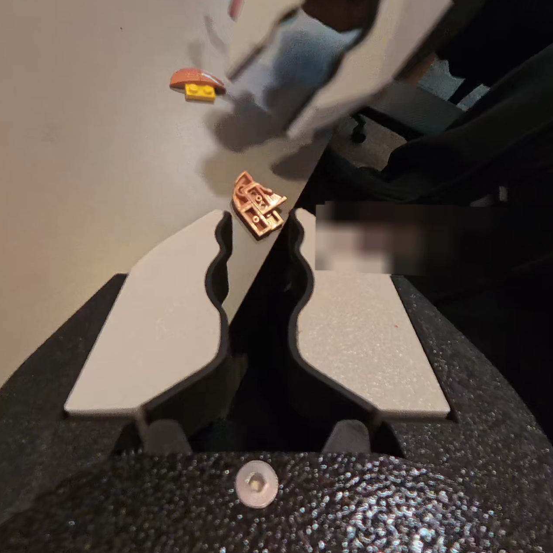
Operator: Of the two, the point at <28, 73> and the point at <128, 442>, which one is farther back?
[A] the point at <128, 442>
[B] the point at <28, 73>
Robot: B
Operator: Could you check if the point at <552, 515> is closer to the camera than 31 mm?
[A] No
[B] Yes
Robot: A
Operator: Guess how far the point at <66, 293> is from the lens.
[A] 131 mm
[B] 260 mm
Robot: A
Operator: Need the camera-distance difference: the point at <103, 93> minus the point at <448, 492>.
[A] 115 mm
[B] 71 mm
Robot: A
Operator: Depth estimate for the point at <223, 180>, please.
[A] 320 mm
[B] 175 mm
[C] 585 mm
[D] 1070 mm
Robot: B
